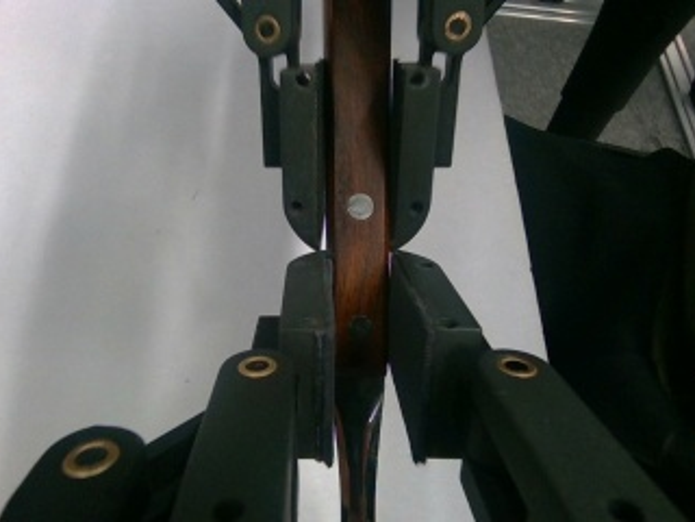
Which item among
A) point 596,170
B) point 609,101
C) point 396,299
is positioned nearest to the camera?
point 396,299

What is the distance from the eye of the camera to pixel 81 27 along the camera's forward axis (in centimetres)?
20.6

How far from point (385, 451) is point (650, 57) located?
417mm

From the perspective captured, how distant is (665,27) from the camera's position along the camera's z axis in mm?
383

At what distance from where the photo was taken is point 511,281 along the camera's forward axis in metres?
0.189

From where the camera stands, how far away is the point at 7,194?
17.3cm

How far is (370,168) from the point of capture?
91 millimetres

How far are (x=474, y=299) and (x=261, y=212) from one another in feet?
0.293

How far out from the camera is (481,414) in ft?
0.224

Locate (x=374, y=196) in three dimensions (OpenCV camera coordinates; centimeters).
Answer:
(0.5, -1.2, 9.1)

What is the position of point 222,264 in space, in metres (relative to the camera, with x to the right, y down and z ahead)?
(-0.047, 0.001, 0.175)

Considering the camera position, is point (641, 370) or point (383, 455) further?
point (641, 370)

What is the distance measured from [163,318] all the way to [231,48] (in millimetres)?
128

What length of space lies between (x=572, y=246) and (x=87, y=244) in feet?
0.796

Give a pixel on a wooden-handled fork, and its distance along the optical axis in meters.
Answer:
[357,205], 0.092 meters

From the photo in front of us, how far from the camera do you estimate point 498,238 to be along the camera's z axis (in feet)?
0.642

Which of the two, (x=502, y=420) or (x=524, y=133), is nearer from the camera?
(x=502, y=420)

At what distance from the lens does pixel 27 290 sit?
0.528 ft
